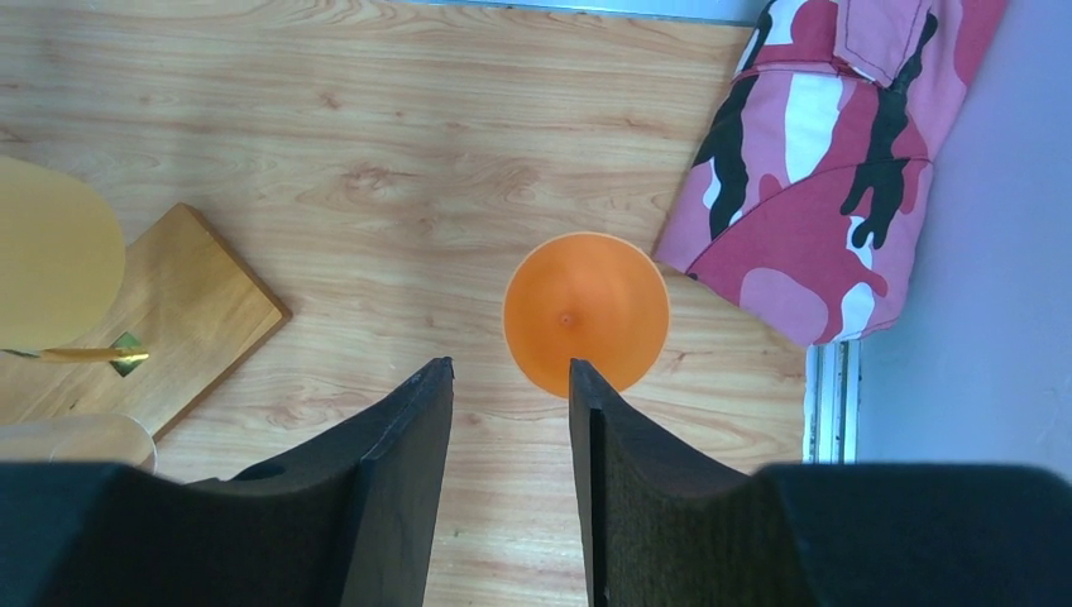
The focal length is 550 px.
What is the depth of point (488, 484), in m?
0.420
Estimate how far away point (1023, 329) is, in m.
0.321
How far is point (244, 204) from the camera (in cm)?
42.9
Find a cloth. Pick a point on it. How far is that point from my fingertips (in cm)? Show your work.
Where the fingertips would meet: at (509, 372), depth ≈ 14.9 cm
Cloth: at (794, 224), depth ≈ 37.9 cm
Ahead = object depth - fingertip depth = 37.9 - 14.9 = 23.0 cm
Right of the fingertips ≈ 19.0 cm
Down from the fingertips ≈ -7.3 cm
Straight-line distance = √(ahead² + right² + down²) = √(23.0² + 19.0² + (-7.3)²) = 30.7 cm
